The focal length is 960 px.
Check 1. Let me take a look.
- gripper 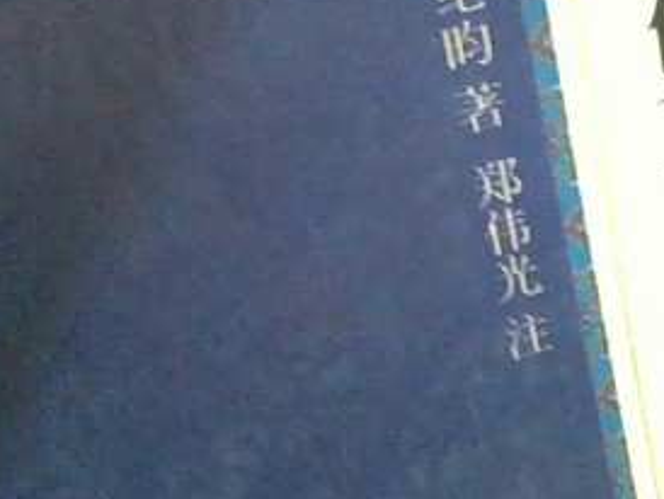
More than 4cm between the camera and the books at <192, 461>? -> yep
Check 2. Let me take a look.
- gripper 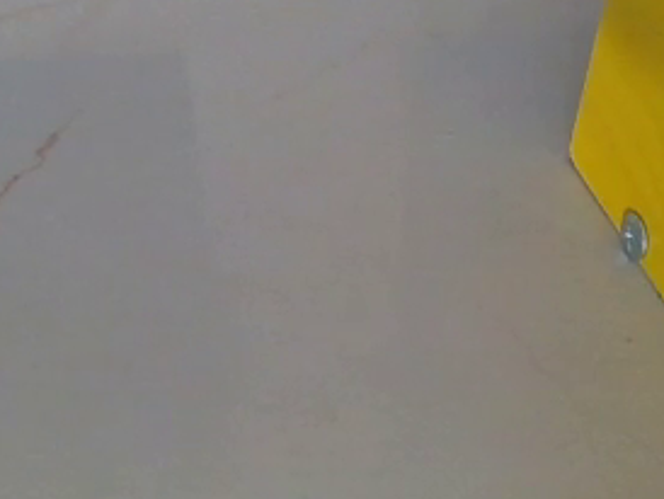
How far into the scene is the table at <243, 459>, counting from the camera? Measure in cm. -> 18.0cm
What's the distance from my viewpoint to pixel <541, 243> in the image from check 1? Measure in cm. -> 9.4cm
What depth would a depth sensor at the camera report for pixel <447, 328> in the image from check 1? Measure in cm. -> 9.4cm
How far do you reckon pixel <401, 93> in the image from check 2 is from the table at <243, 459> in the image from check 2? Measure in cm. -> 12.2cm
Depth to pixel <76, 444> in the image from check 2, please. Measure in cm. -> 18.2cm
